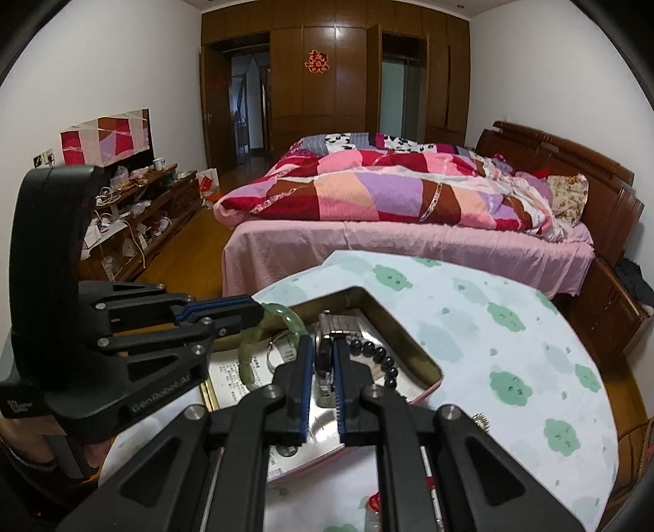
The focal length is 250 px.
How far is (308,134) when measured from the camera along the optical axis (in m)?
2.832

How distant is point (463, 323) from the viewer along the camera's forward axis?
0.965 ft

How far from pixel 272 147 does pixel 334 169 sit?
2414 millimetres

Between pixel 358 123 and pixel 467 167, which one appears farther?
pixel 358 123

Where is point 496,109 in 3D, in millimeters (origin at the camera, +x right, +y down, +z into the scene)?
(2052, -1969, 1844)

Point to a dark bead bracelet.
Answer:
(378,356)

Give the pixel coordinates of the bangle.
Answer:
(282, 315)

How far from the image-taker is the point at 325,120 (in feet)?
8.885

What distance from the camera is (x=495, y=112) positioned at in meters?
1.880

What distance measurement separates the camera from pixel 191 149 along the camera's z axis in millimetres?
2440

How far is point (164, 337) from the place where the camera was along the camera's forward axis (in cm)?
10.5

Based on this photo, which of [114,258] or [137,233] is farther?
[137,233]

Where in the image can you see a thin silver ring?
(278, 356)

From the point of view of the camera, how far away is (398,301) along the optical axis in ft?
1.084

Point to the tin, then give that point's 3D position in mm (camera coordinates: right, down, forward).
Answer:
[413, 348], at (94, 69, 231)

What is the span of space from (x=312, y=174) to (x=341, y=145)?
64.2cm

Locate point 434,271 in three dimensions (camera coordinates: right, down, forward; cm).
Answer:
(18.9, -1.3, 38.0)

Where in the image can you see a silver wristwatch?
[327, 352]

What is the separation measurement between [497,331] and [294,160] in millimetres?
1339

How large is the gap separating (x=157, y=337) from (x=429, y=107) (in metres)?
3.531

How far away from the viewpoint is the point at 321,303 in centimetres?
27.8

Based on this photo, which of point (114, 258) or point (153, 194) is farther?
point (153, 194)
